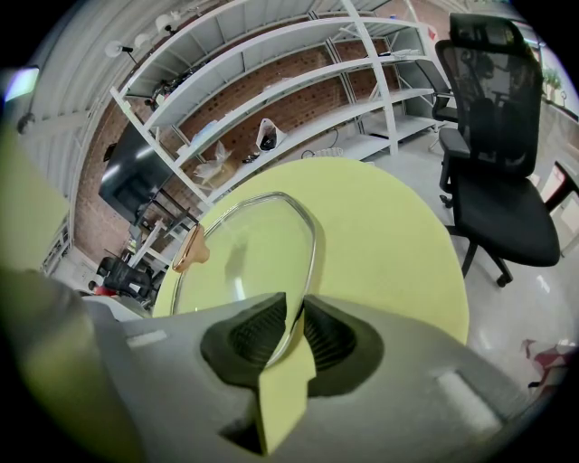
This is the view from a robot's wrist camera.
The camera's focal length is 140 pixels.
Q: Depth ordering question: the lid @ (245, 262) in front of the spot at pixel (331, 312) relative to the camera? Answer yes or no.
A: no
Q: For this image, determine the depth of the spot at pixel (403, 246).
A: ~0.104 m
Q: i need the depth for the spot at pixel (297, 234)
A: ~0.173 m
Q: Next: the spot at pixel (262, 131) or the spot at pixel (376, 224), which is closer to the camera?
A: the spot at pixel (376, 224)
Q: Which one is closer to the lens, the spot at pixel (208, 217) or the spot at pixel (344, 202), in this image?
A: the spot at pixel (344, 202)
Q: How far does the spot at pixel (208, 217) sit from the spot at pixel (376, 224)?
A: ~0.455 m
